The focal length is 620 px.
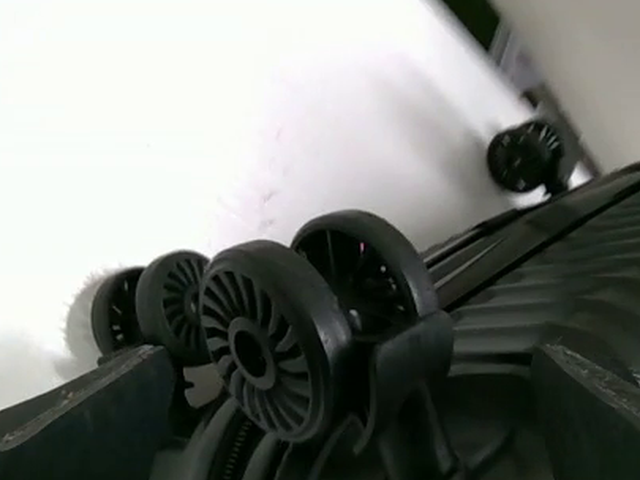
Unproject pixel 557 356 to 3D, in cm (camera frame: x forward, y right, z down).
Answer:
(13.1, 5.2, 2.6)

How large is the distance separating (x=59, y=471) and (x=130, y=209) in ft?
0.734

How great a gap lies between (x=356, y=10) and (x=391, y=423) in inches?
13.41

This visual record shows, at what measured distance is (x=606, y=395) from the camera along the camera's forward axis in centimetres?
10.2

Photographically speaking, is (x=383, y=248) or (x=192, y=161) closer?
(x=383, y=248)

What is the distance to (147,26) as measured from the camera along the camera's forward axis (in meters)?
0.336

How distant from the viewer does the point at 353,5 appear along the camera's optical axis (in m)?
0.426

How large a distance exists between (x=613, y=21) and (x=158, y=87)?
0.369 meters

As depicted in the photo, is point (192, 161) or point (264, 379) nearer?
point (264, 379)

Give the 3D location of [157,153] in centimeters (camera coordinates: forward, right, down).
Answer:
(32.6, -8.2, -4.3)

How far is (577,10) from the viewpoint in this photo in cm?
49.9

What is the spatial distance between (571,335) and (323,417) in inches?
3.58

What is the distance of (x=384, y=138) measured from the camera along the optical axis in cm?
42.2

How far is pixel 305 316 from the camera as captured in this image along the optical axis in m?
0.139

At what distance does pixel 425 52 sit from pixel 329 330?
0.368m

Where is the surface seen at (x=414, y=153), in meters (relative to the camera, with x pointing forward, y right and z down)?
(0.436, 0.067, -0.060)

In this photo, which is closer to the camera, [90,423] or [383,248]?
[90,423]

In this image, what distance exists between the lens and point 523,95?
1.893ft

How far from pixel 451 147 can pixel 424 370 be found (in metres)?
0.333

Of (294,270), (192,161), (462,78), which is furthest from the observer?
(462,78)

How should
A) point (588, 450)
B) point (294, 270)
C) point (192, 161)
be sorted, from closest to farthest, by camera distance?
point (588, 450) → point (294, 270) → point (192, 161)

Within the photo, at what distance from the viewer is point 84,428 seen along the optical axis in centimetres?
10.9

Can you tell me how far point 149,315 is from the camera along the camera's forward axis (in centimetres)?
24.6
